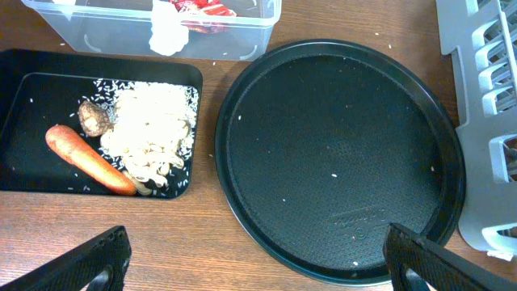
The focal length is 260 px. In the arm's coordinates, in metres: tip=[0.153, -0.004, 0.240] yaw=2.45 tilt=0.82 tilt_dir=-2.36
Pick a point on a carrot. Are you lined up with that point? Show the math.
Carrot: pixel (65, 141)
Spot straight below the gripper: (236, 241)
Offset right in the picture ≈ -0.211 m
Offset up in the picture ≈ 0.109 m
Picture right, in the arm's axes = (cos(yaw), sin(yaw)) = (cos(2.45), sin(2.45)) = (-0.770, 0.638)
Picture up, in the arm's axes = (-sin(yaw), cos(yaw)) = (-0.638, -0.770)
Move = offset right × picture right + offset up × picture up = -0.211 × (-0.770, 0.638) + 0.109 × (-0.638, -0.770) = (0.093, -0.219) m
Target = tip + move = (0.153, -0.004) + (0.093, -0.219) = (0.246, -0.223) m
Distance to move = √(0.093² + (-0.219)²) = 0.238 m
Lined up (within 0.02 m)? 0.238 ≥ 0.02, so no
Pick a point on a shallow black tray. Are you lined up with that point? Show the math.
Shallow black tray: pixel (340, 158)
Spot straight below the gripper: (236, 241)
Offset right in the picture ≈ 0.147 m
Offset up in the picture ≈ 0.116 m
Picture right, in the arm's axes = (cos(yaw), sin(yaw)) = (cos(2.45), sin(2.45)) = (-0.770, 0.638)
Picture up, in the arm's axes = (-sin(yaw), cos(yaw)) = (-0.638, -0.770)
Move = offset right × picture right + offset up × picture up = 0.147 × (-0.770, 0.638) + 0.116 × (-0.638, -0.770) = (-0.187, 0.004) m
Target = tip + move = (0.153, -0.004) + (-0.187, 0.004) = (-0.034, 0.000) m
Distance to move = √((-0.187)² + 0.004²) = 0.187 m
Lined up (within 0.02 m)? 0.187 ≥ 0.02, so no
